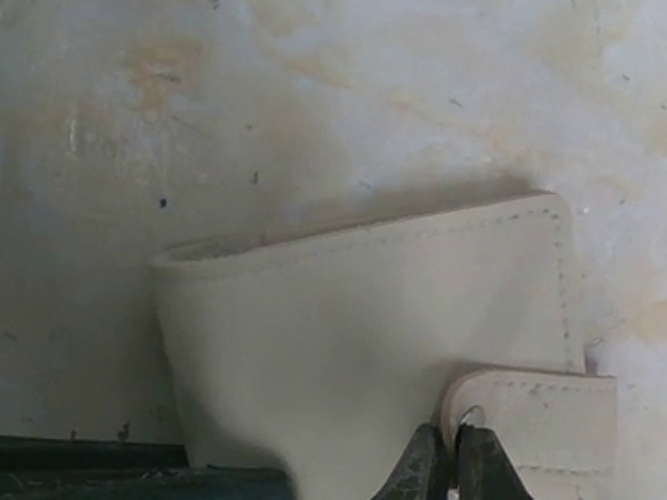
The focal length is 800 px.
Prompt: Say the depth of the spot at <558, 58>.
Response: About 15.0 cm.

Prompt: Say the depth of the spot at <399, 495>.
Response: About 10.4 cm.

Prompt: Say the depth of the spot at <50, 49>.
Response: About 14.6 cm.

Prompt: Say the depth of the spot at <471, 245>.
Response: About 14.7 cm.

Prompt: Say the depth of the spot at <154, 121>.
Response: About 14.9 cm.

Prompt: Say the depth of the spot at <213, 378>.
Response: About 14.4 cm.

